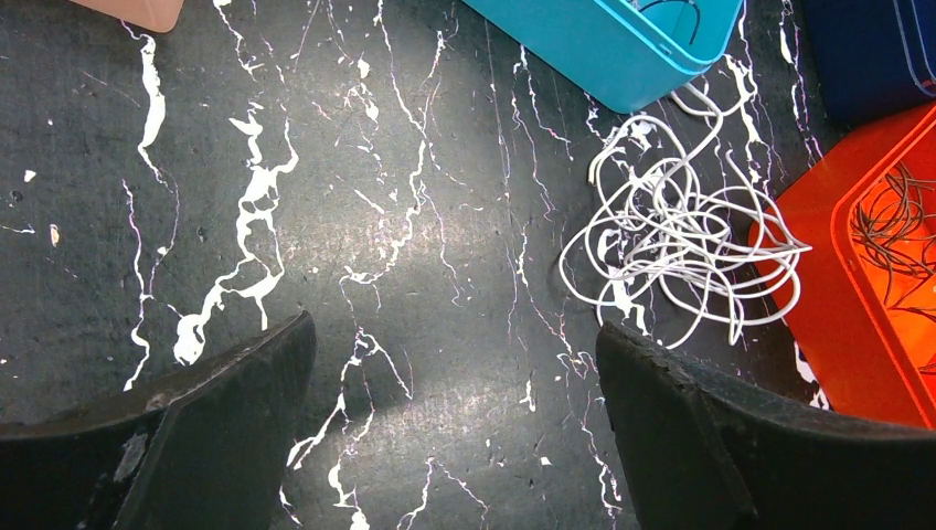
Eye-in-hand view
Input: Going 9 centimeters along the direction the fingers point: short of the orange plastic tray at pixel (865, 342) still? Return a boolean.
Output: False
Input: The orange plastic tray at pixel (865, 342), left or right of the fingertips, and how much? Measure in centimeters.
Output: Should be 24.5 centimeters to the right.
